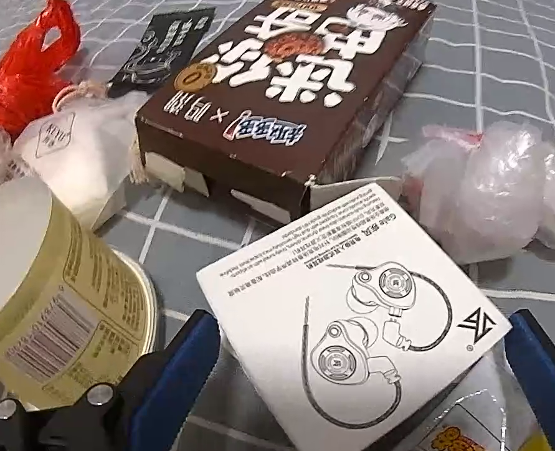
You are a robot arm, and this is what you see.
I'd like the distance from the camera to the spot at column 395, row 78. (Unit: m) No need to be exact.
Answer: 0.16 m.
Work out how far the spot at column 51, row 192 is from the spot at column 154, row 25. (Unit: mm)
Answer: 242 mm.
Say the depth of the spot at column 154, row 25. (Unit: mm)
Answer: 292 mm.
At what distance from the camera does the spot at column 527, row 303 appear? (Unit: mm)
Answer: 128 mm.
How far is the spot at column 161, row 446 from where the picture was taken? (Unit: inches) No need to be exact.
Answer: 3 in.
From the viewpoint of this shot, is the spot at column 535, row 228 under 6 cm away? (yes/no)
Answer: No.
